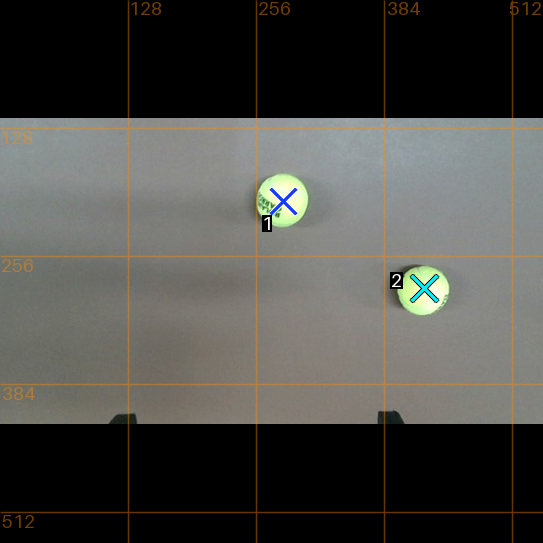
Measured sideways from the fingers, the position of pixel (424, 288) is 200mm right.
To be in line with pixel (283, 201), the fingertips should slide 12mm right.
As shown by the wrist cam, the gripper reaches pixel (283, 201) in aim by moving up.
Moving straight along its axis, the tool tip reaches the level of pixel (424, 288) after 375mm.
